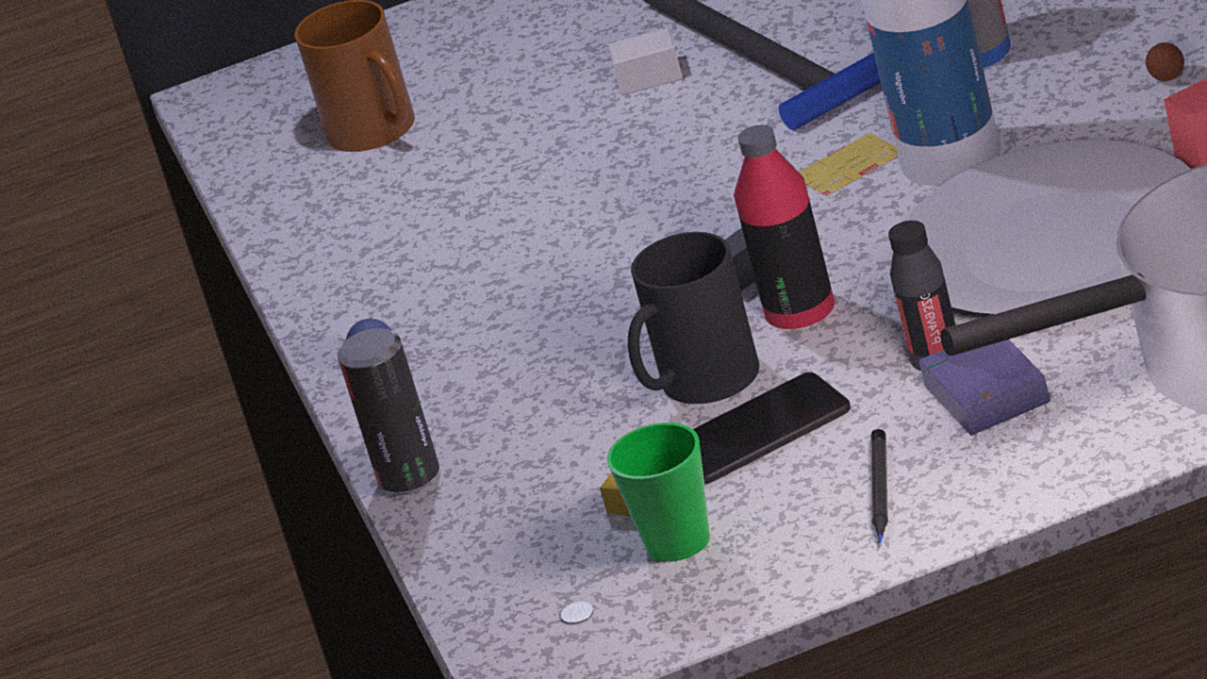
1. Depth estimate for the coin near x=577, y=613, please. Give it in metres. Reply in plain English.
About 3.66 m.
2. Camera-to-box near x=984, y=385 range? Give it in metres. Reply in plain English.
Roughly 3.75 m from the viewpoint.
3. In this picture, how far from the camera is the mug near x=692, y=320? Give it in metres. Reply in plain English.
3.82 m or so.
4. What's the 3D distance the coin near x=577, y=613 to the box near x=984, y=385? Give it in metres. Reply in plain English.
I get 0.38 m.
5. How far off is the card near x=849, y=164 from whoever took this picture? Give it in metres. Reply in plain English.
Estimated at 4.13 m.
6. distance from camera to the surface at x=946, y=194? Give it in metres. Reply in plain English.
It's roughly 4.02 m from the lens.
